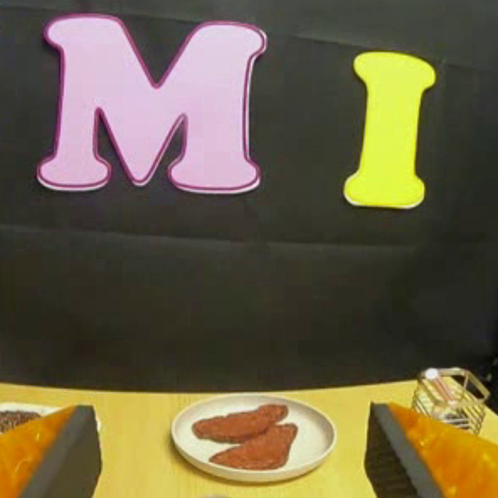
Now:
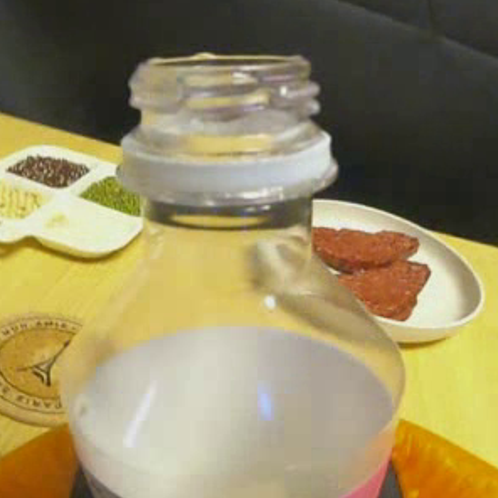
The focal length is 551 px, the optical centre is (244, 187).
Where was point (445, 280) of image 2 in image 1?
[309, 428]
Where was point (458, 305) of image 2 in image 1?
[322, 442]
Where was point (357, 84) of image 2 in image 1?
[214, 298]
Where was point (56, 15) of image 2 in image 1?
out of view
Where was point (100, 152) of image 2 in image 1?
[41, 398]
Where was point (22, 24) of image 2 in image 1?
out of view
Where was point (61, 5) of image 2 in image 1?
out of view
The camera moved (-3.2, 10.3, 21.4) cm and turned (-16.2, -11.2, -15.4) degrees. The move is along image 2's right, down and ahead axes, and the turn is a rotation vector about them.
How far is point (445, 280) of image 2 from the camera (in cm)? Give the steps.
Match in image 1: (309, 428)
Lens distortion: too large to triangulate
Estimated depth ≈ 45.6 cm
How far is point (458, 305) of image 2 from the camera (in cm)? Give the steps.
Match in image 1: (322, 442)
Lens distortion: too large to triangulate
Estimated depth ≈ 41.1 cm
